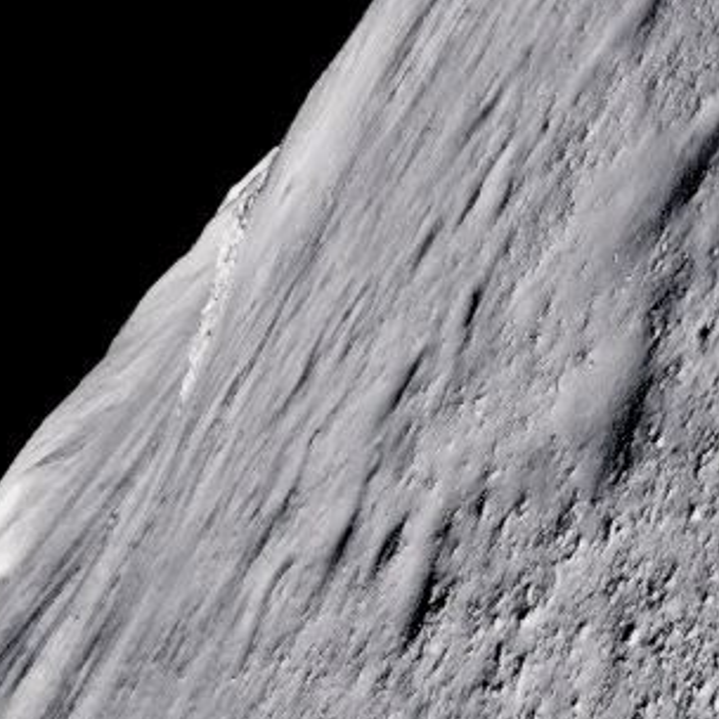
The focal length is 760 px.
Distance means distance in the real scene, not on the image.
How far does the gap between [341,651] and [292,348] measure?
9112mm

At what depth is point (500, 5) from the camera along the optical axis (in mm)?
12424

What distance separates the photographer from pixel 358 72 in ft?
81.2

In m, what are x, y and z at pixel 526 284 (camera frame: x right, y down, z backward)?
(1.42, -0.68, -6.56)

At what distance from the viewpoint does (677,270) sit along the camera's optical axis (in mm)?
4641

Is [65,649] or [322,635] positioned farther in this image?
[65,649]

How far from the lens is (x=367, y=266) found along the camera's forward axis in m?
12.5

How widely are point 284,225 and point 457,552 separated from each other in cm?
2035

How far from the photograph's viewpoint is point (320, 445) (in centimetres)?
1031

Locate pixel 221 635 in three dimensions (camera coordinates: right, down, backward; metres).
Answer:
(-1.88, 3.58, -10.69)

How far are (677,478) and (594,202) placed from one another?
278 cm

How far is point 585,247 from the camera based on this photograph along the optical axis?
5.86m

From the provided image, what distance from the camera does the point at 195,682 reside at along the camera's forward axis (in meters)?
10.8

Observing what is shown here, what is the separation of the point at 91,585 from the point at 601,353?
3330 cm

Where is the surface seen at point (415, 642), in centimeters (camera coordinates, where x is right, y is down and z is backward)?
(37, 194, -575)

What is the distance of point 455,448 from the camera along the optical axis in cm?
649

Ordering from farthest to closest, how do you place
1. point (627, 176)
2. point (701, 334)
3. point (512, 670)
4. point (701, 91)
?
point (627, 176), point (701, 91), point (512, 670), point (701, 334)

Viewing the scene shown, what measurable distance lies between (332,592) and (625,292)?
4.19 metres

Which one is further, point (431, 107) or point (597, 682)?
point (431, 107)

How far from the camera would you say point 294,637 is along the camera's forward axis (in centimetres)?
806

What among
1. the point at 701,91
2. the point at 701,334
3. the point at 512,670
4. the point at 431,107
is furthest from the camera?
the point at 431,107

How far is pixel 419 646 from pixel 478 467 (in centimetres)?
130

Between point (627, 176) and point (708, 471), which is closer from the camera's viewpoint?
point (708, 471)
